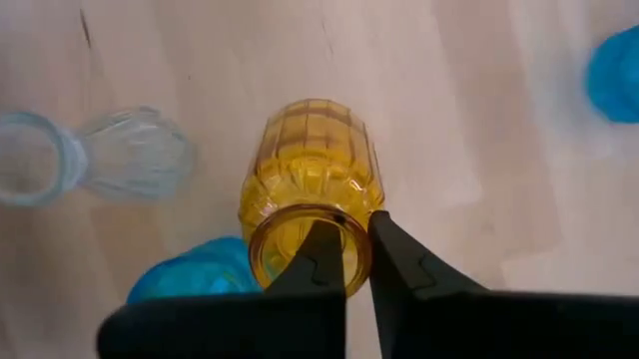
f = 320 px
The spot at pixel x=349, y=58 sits 22.8 centimeters from the camera.
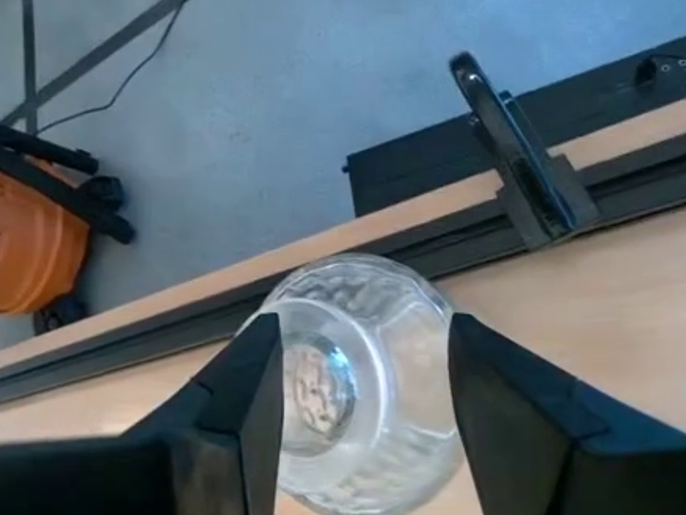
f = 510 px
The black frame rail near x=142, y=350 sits 27.5 centimeters from the camera.
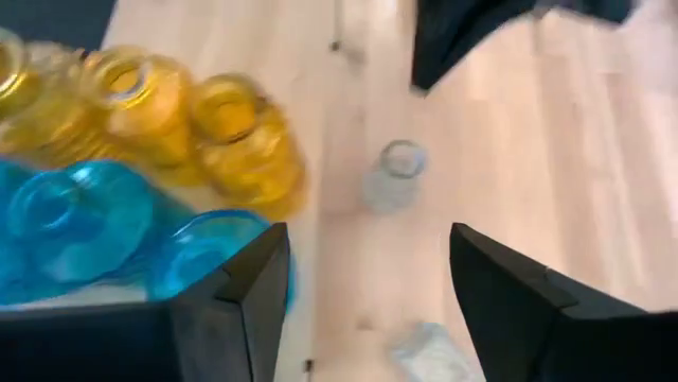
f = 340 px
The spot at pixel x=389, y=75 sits 46.6 centimeters from the camera.
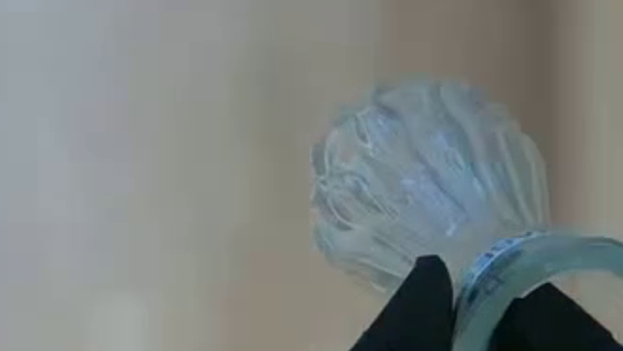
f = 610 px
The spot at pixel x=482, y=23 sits 34.6 centimeters from the camera.
